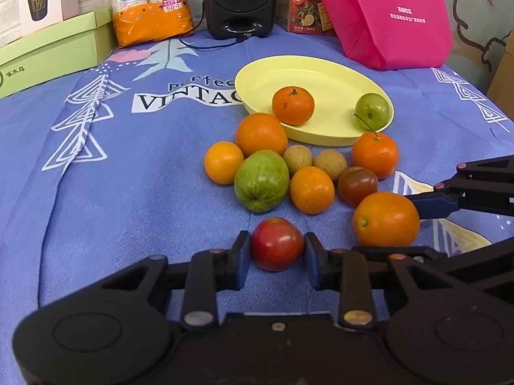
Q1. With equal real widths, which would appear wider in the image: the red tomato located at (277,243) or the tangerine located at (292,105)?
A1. the red tomato

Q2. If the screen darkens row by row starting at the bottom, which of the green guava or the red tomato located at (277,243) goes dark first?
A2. the red tomato

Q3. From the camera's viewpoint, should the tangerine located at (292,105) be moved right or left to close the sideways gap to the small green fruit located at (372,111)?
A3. right

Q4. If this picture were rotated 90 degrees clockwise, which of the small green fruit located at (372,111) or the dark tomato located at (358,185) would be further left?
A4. the dark tomato

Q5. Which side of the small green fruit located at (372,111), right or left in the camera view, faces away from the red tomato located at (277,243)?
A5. right

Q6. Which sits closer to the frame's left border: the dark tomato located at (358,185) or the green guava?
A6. the green guava

